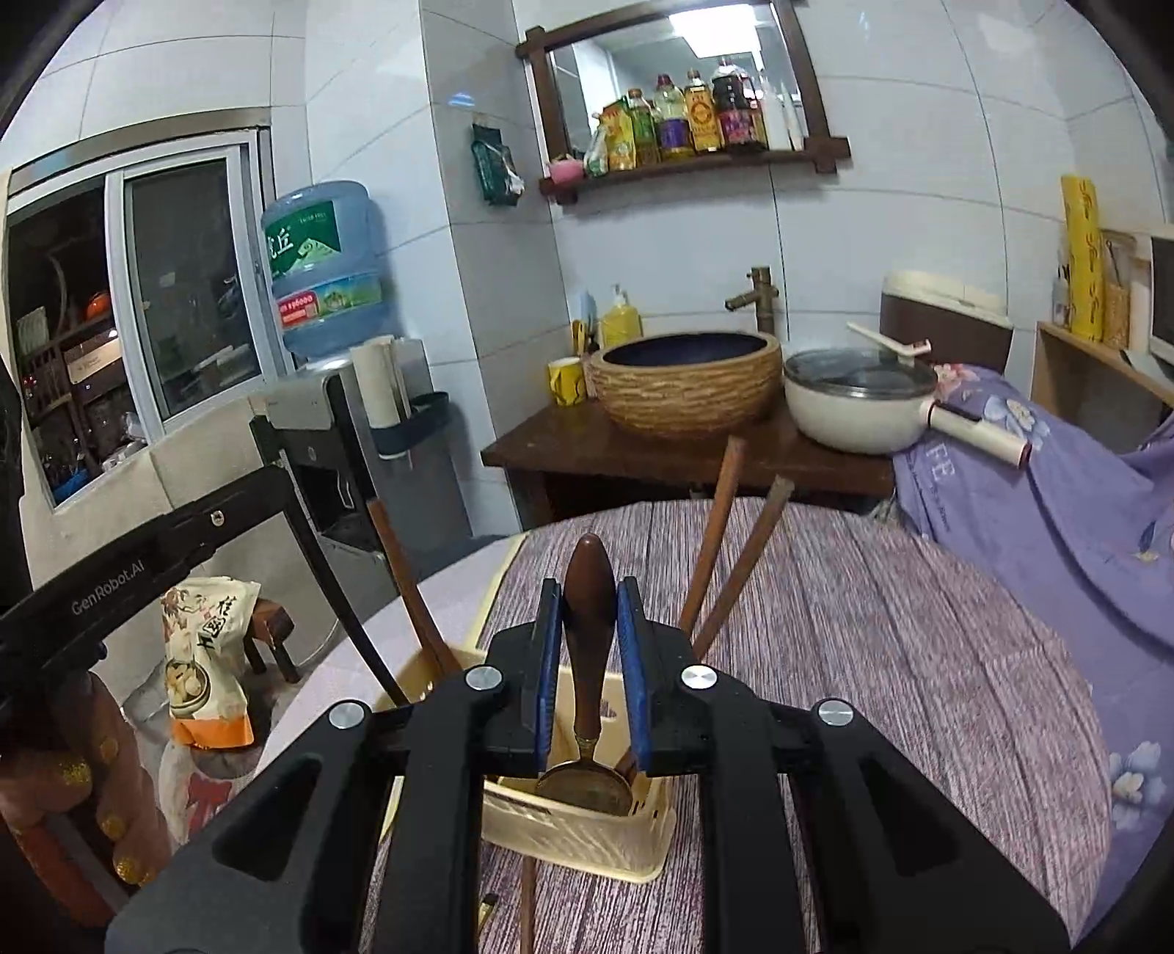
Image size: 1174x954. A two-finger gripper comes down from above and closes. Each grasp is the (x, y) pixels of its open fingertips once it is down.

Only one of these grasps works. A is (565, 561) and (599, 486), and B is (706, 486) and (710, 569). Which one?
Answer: B

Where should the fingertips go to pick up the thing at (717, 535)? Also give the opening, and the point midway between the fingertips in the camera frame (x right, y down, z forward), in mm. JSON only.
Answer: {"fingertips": [[683, 555], [766, 492]], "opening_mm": 53, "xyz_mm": [55, 18, 167]}

